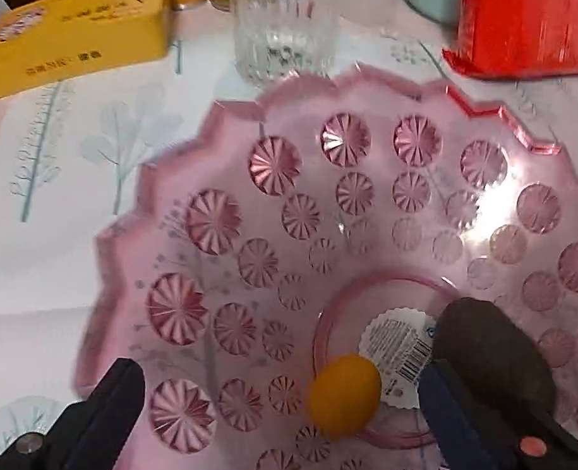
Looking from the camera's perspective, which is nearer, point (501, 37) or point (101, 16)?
point (101, 16)

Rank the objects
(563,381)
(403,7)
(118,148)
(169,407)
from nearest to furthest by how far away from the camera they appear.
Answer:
(169,407) → (563,381) → (118,148) → (403,7)

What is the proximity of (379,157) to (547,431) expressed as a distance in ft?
0.546

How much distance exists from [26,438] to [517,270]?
0.238 meters

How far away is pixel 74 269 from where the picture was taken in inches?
7.88

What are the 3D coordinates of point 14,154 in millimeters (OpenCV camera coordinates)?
(-210, -66, 240)

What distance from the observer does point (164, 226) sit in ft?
0.506

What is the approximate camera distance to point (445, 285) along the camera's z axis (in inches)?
8.28

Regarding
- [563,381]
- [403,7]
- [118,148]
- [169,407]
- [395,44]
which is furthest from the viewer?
[403,7]

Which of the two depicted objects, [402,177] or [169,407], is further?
[402,177]

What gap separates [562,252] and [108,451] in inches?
9.27

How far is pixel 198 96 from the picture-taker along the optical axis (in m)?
0.276

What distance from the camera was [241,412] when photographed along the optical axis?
5.85 inches

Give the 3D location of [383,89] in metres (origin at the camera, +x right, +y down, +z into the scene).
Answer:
(0.052, -0.080, 0.199)

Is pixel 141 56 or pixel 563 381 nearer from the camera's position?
pixel 563 381

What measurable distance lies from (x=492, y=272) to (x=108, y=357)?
7.97 inches

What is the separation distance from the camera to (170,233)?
0.156 meters

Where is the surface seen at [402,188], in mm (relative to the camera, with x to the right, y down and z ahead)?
(65, -27, 215)

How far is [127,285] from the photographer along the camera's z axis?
13.6 centimetres

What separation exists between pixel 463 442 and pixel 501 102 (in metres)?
0.194

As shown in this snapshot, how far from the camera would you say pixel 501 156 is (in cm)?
20.2

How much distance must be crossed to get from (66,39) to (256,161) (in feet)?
0.737

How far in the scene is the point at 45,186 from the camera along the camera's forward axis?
227 mm
